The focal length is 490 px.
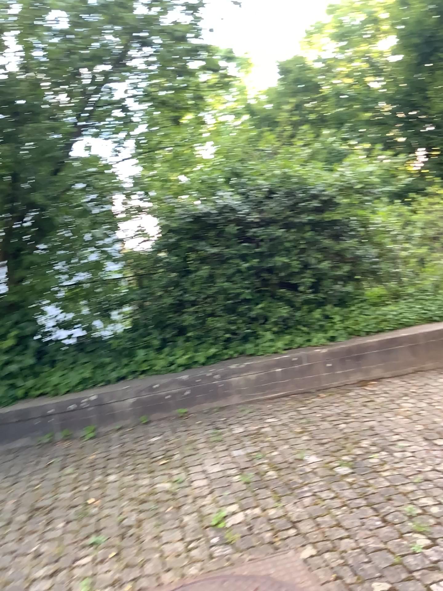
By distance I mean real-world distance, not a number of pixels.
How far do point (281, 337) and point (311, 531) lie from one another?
8.92ft

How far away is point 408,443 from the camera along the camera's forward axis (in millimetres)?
3100

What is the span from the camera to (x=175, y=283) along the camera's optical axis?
4.70 meters

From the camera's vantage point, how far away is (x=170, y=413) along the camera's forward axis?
171 inches

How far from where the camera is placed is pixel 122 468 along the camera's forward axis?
336 cm

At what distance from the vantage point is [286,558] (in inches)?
83.8

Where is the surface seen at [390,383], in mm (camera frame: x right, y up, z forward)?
(1510, -839, 4371)

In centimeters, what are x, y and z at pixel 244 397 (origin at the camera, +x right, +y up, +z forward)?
(22, -98, 445)

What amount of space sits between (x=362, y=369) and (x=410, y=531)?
100 inches

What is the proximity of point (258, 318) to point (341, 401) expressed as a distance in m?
1.15

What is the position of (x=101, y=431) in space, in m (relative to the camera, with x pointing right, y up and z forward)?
(-1.00, -1.20, 4.12)

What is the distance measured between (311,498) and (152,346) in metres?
2.52

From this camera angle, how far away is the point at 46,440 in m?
4.00

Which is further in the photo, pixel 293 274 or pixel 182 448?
pixel 293 274

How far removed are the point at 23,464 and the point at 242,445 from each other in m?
1.63

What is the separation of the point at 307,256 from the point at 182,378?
1701 millimetres

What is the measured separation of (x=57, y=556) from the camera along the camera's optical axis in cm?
240

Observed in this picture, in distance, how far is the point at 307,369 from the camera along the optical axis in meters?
4.68

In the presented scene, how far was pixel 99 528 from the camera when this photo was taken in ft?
8.57
